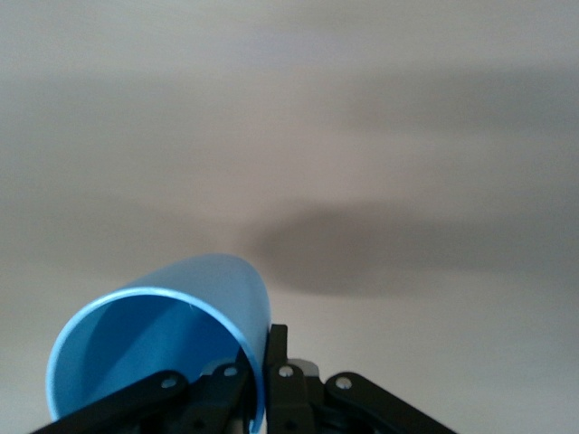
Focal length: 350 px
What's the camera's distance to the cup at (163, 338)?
About 19.1 cm.
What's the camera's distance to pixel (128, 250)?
About 28.8 cm.
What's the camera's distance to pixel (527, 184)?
About 21.7 cm.
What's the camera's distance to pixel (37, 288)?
About 32.6 cm.
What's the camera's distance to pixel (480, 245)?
About 24.1 cm.
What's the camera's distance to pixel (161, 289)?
About 12.0 cm.
